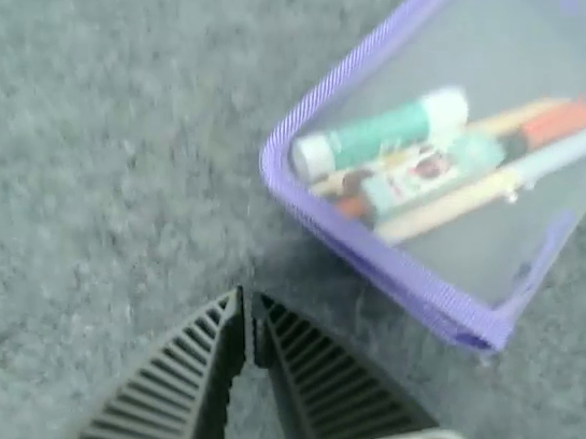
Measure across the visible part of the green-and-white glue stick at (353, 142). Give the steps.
Physical size ≈ 9.1 cm
Opposite edges: (292, 164), (466, 104)
Apparent size = √((466 - 292)² + (164 - 104)²) = 184 px
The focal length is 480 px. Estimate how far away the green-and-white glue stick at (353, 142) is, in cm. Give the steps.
Distance from the camera = focal length · physical size / apparent size = 480 · 9.1 / 184 = 23.7 cm
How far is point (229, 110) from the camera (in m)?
0.23
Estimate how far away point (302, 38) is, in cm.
25.5
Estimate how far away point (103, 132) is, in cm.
22.6
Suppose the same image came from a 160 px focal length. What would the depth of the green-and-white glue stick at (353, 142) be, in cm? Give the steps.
Distance from the camera = focal length · physical size / apparent size = 160 · 9.1 / 184 = 7.9 cm
